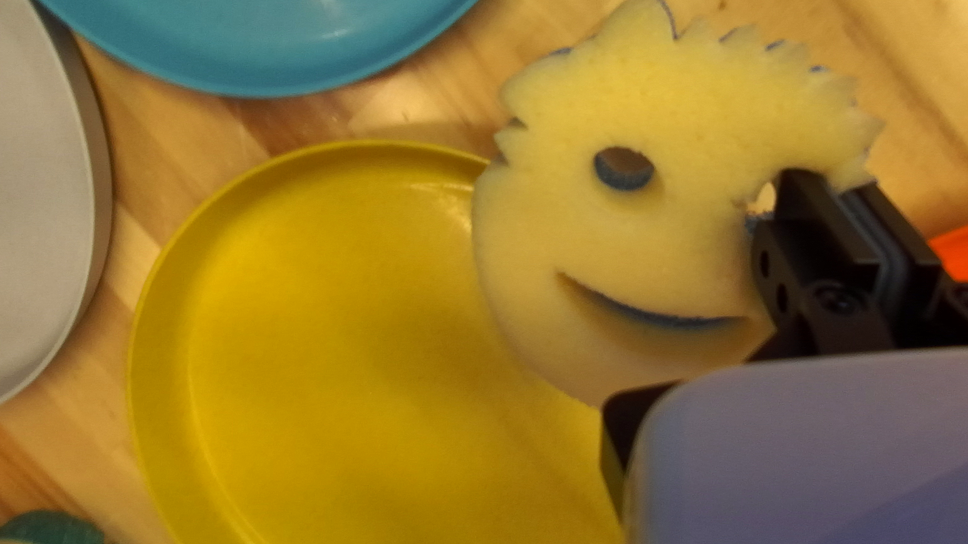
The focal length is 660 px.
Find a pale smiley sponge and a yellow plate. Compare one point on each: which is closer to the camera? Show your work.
Pale smiley sponge: pixel (665, 120), depth ~ 14.4 cm
Yellow plate: pixel (348, 420), depth ~ 30.5 cm
Compare the depths: 14.4 < 30.5
Closer: pale smiley sponge
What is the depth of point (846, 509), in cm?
6.2
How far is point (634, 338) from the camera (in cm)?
16.9
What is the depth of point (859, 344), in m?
0.100
